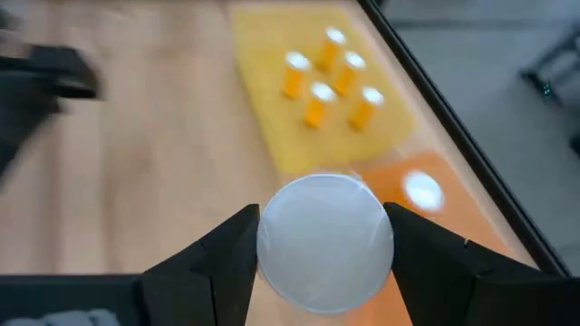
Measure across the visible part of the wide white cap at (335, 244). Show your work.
Real size ≈ 4.3 cm
Opposite edges: (256, 244), (393, 244)
Size in the image = 393 - 256 = 137 px
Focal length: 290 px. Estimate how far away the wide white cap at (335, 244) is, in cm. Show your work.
Depth = focal length · real size / size in the image = 290 · 4.3 / 137 = 9.1 cm
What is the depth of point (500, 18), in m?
2.652
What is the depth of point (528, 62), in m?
2.355
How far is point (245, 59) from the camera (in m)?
0.467
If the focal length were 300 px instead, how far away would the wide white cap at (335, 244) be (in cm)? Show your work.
Depth = focal length · real size / size in the image = 300 · 4.3 / 137 = 9.4 cm
